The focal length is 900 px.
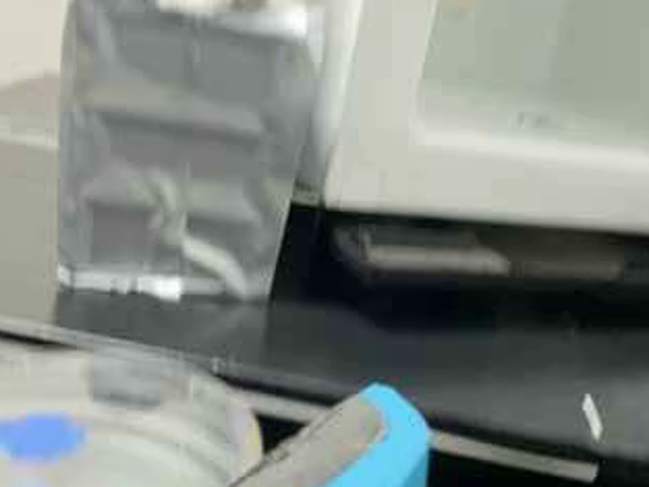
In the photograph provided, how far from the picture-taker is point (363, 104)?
0.375 metres

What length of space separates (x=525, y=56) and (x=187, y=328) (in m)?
0.442

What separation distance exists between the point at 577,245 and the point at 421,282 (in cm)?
12.4

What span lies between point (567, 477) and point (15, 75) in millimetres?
1086

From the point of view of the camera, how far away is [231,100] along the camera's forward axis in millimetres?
352

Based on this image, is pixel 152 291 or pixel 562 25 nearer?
pixel 152 291

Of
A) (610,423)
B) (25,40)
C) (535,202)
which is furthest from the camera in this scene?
(25,40)

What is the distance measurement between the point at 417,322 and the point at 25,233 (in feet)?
0.598

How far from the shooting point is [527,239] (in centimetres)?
44.9

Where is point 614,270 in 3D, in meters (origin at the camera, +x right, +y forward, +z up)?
(0.138, 0.428, -0.013)

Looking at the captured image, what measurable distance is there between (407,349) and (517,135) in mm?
136

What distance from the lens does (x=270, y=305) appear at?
0.376 metres

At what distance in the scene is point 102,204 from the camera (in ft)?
1.178

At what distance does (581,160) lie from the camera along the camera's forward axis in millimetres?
430

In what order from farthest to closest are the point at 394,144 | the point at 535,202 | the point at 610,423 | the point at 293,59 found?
1. the point at 535,202
2. the point at 394,144
3. the point at 293,59
4. the point at 610,423

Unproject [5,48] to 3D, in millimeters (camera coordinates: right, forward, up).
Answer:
(-416, 1214, 253)

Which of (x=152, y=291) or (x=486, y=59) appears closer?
(x=152, y=291)

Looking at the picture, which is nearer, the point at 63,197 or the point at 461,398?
the point at 461,398

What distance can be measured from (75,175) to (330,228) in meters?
0.114

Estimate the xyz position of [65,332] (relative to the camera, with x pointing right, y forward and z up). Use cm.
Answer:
(-9.3, 32.6, -3.2)

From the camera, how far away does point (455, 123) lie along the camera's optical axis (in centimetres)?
44.3

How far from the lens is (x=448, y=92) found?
569mm

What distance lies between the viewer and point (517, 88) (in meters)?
0.669
